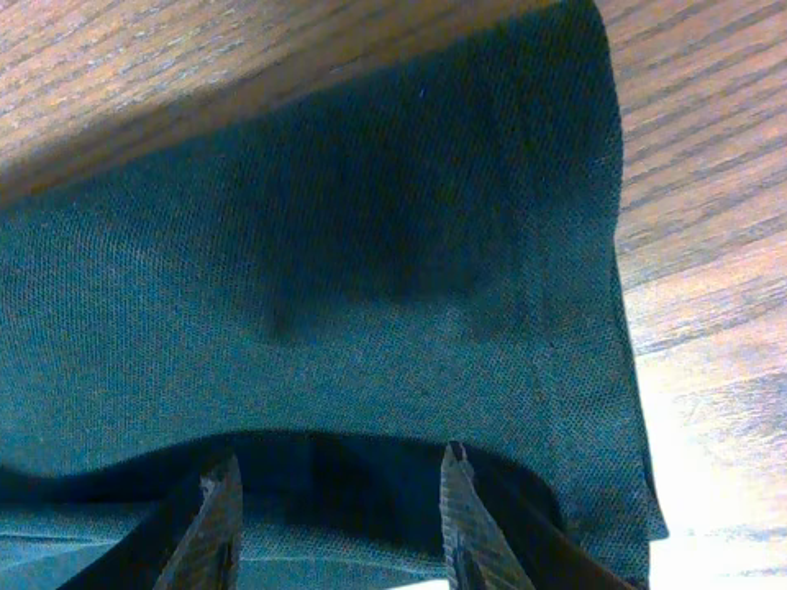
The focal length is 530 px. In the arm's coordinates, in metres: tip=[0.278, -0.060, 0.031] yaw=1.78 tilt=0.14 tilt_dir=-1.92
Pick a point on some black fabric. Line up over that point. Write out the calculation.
Black fabric: pixel (333, 272)
Spot straight below the gripper: (356, 378)
Offset right in the image ≈ -0.006 m
Offset up in the image ≈ 0.028 m
Image right, in the arm's axes = (cos(yaw), sin(yaw)) = (cos(1.78), sin(1.78)) = (-0.208, 0.978)
Image up, in the arm's axes = (-sin(yaw), cos(yaw)) = (-0.978, -0.208)
Move = offset right × image right + offset up × image up = -0.006 × (-0.208, 0.978) + 0.028 × (-0.978, -0.208) = (-0.026, -0.012) m
Target = tip + move = (0.278, -0.060) + (-0.026, -0.012) = (0.252, -0.072) m
Length of the move = √((-0.026)² + (-0.012)²) = 0.029 m
Lined up before moving (within 0.02 m)? 0.029 ≥ 0.02, so no
